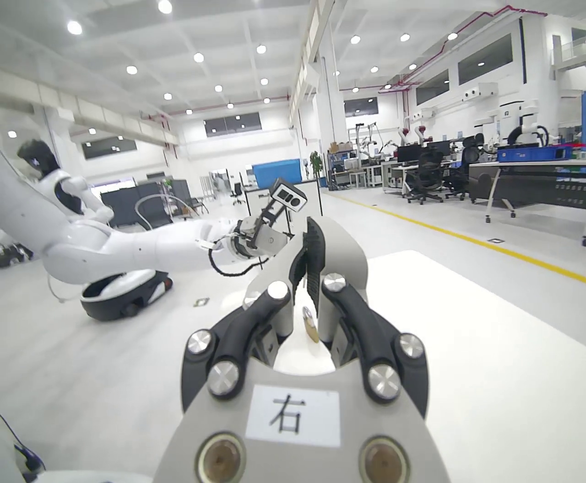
Input: Find the distance between the point at 238,158 and the camera. Reply in plain English.
Output: The depth is 6.71 meters.
Input: So how far away from us is the point at 429,192 in this picture? Reply in plain English.
Output: 4.65 meters or so.
Input: From where this photo was taken, how far away is the point at 339,164? Reply in plain English.
Output: It's about 6.12 meters away.
Input: Which has more distance from the camera: the point at 378,279 or the point at 317,208? Reply in plain English.
Output: It's the point at 317,208.
Input: distance from camera to the point at 382,312? Reply in plain English.
Output: It's about 0.44 meters away.
